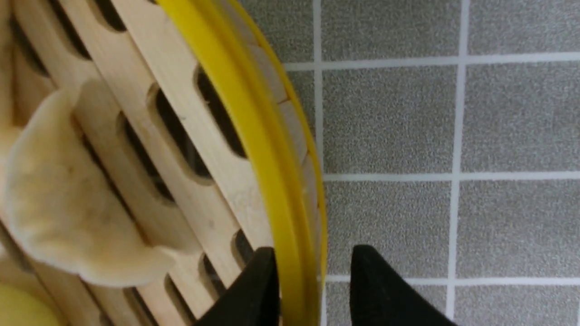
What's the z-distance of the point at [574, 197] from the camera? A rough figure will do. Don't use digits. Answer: fifteen centimetres
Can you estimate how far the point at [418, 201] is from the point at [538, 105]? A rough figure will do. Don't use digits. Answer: five centimetres
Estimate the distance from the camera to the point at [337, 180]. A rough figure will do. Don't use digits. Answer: sixteen centimetres
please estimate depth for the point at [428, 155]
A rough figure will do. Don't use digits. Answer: fifteen centimetres
